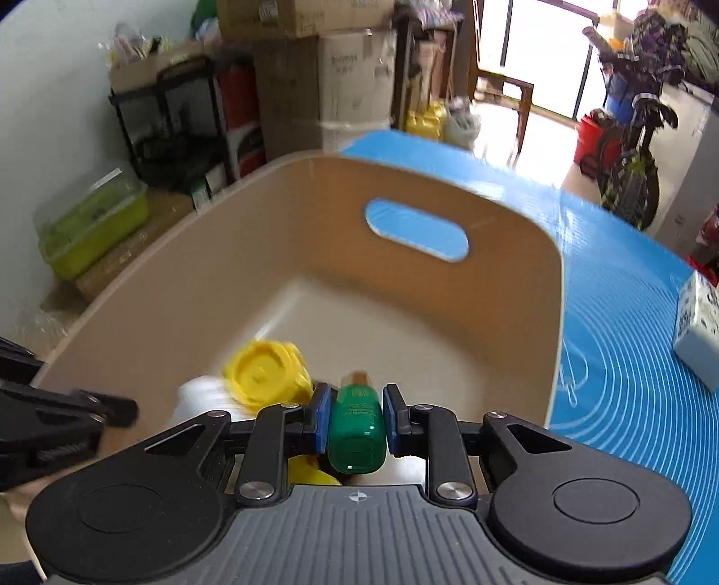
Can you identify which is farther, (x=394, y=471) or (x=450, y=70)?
(x=450, y=70)

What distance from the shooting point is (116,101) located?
2.124ft

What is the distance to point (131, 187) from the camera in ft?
2.229

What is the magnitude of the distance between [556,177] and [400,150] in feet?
4.914

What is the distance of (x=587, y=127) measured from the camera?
140.2cm

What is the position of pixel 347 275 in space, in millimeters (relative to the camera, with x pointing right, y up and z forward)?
(-12, 36, 297)

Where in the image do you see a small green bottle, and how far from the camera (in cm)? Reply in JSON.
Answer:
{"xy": [357, 428], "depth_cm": 10.4}

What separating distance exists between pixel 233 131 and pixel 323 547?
111.2 cm

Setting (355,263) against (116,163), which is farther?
(116,163)

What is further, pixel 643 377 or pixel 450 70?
pixel 450 70

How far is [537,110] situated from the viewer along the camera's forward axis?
7.168ft

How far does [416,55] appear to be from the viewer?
1071 mm

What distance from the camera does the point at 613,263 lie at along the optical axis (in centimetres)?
35.1

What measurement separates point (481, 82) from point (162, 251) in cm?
216.7

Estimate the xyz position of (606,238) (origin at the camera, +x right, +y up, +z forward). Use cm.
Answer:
(36.1, 11.3, 38.3)

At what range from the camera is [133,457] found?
5.8 centimetres

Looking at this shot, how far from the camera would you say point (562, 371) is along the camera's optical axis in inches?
10.14

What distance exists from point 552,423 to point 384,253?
7.80 inches

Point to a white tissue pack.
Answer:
(699, 324)
